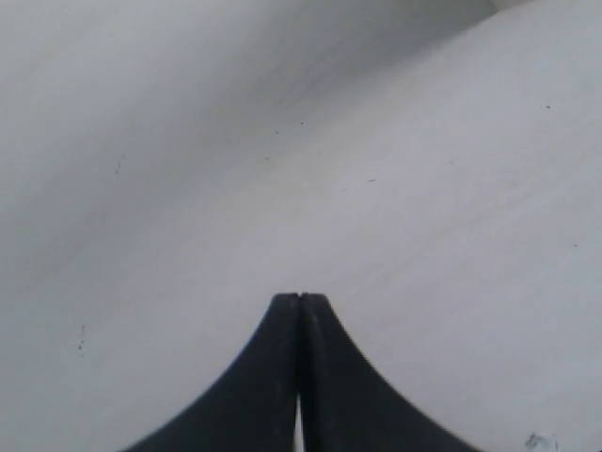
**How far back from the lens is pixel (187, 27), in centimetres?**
25.8 cm.

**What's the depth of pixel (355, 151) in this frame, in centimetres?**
27.2 cm.

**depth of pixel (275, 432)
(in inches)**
2.4 in.

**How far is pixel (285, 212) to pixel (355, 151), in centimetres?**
5.6 cm.

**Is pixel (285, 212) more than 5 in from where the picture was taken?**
Yes.

